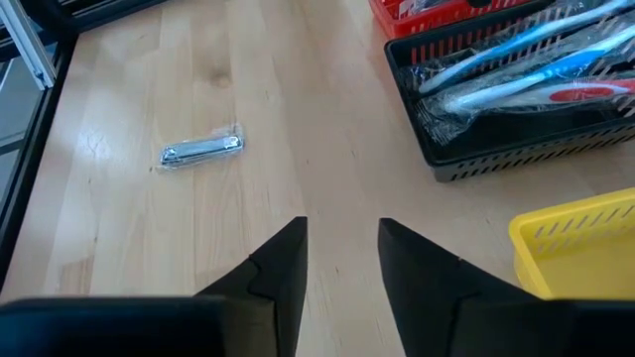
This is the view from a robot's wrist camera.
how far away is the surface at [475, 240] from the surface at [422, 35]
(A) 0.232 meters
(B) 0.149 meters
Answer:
(B) 0.149 meters
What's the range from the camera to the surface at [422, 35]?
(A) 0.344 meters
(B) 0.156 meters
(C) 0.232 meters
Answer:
(C) 0.232 meters
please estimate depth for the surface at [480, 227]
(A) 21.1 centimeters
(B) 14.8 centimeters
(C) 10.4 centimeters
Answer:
(A) 21.1 centimeters
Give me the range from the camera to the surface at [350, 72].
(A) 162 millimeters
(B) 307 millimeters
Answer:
(B) 307 millimeters
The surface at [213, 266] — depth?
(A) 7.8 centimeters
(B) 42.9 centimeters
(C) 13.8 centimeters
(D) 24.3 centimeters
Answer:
(D) 24.3 centimeters
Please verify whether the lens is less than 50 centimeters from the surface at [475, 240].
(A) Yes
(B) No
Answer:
(A) Yes
